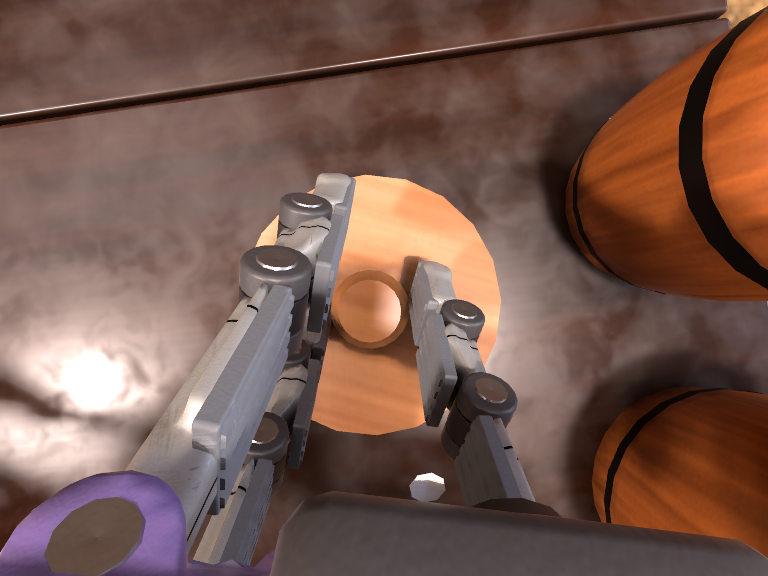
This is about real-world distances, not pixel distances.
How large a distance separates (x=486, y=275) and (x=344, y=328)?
74 millimetres

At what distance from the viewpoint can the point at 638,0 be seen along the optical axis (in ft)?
1.027

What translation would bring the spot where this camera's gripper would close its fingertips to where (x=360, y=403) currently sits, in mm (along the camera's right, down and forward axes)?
(-8, 48, 42)

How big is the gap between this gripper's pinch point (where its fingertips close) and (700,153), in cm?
14.8

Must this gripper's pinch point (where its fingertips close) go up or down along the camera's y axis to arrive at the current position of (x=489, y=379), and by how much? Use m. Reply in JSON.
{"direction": "down", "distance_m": 0.019}

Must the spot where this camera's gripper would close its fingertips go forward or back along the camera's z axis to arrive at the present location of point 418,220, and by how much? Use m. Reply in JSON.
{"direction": "forward", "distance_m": 0.040}

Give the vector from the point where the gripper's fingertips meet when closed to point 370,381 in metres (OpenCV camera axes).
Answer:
(-0.003, 0.038, 0.040)

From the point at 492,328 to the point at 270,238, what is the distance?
110 millimetres

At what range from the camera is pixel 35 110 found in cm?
30.7

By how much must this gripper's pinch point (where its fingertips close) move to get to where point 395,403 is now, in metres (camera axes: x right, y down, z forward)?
(0.008, 0.048, 0.042)

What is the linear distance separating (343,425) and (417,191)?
4.46 inches

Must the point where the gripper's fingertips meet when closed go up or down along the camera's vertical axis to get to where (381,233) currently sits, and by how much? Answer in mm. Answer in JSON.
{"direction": "up", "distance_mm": 30}

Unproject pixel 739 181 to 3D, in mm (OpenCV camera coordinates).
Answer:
(137, -41, 164)

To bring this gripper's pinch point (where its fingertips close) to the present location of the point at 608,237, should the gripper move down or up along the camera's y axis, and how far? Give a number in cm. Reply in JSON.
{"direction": "up", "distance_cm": 3.5}

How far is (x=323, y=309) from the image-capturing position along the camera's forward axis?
0.101 meters

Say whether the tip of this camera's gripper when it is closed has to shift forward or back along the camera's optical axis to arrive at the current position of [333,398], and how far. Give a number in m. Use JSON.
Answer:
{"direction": "forward", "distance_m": 0.042}

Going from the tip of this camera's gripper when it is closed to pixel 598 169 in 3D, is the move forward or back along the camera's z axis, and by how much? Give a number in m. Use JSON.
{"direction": "forward", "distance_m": 0.097}

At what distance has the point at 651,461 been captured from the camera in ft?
0.828

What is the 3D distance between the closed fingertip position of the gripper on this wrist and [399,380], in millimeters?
56

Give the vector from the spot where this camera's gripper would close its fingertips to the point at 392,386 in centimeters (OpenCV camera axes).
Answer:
(0.7, 4.0, 4.1)
